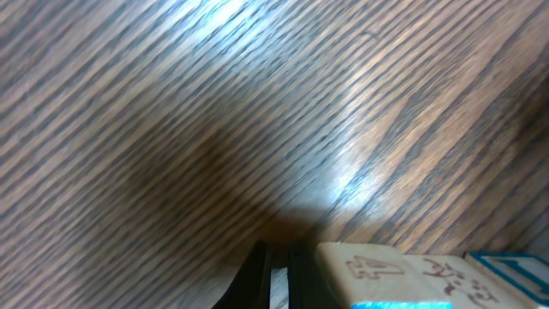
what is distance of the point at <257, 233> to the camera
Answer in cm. 9.5 cm.
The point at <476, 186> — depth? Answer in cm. 10.2 cm.
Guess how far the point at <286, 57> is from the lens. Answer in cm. 8.4 cm.
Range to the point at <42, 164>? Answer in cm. 8.2 cm.
